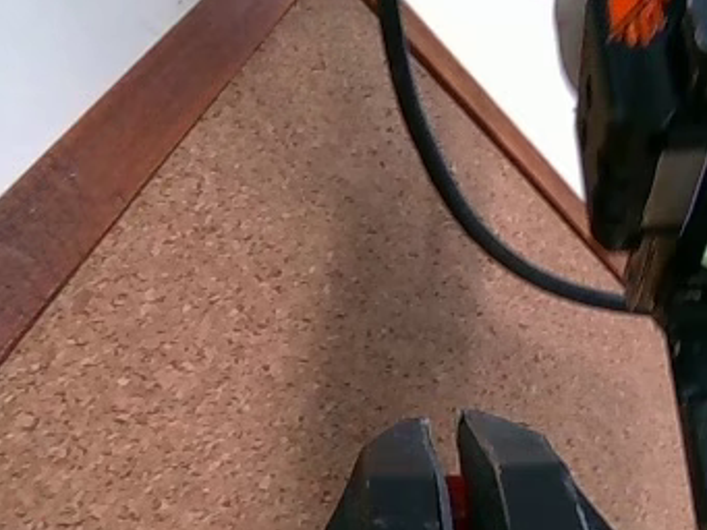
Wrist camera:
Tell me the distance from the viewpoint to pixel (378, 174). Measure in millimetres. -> 229 mm
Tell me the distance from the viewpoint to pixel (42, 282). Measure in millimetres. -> 142 mm
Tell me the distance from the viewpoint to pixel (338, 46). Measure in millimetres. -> 245 mm
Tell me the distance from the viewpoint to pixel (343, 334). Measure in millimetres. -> 190 mm
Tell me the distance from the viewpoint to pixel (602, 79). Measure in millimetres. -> 115 mm
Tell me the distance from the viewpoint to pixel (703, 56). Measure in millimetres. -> 102 mm
